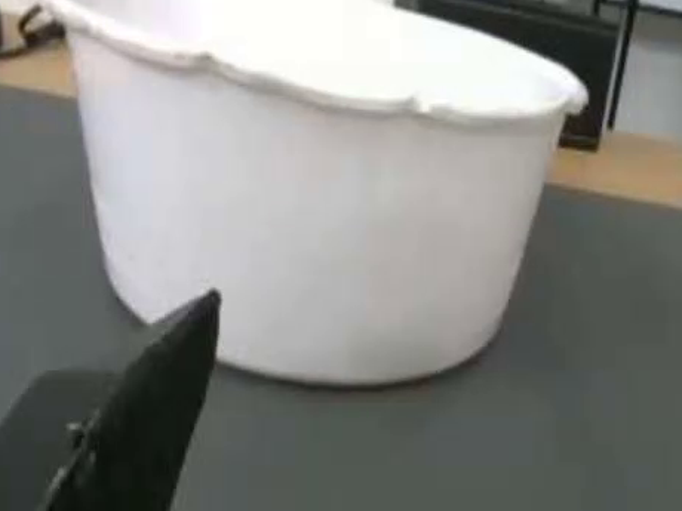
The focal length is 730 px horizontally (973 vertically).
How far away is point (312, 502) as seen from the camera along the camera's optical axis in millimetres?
237

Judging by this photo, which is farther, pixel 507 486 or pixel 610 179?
pixel 610 179

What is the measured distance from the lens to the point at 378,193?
257 millimetres

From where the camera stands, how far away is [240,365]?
11.41 inches

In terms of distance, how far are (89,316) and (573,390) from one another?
21.0 cm

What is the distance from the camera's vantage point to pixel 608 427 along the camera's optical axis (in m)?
0.29

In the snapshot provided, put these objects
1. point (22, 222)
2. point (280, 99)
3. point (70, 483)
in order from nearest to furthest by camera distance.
point (70, 483)
point (280, 99)
point (22, 222)

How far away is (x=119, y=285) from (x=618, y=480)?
212mm

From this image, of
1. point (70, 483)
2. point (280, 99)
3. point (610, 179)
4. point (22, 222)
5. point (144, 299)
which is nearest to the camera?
point (70, 483)

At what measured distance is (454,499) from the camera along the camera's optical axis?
0.804 ft

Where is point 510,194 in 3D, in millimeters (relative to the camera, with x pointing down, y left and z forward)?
(-18, -69, 286)

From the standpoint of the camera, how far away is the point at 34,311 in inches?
12.30

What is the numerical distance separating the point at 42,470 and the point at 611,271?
40.3 centimetres

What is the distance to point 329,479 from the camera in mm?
248

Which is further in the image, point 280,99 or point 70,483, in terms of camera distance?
point 280,99

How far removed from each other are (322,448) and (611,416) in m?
0.13

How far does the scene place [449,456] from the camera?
0.869 ft

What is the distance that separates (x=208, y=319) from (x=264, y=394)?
0.530ft

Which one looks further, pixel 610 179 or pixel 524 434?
pixel 610 179

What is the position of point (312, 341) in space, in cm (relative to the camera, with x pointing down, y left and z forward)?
(2.5, 1.0, 28.2)

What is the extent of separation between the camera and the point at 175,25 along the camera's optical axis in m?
0.41

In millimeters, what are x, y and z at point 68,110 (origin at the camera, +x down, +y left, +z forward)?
(-76, 190, 546)
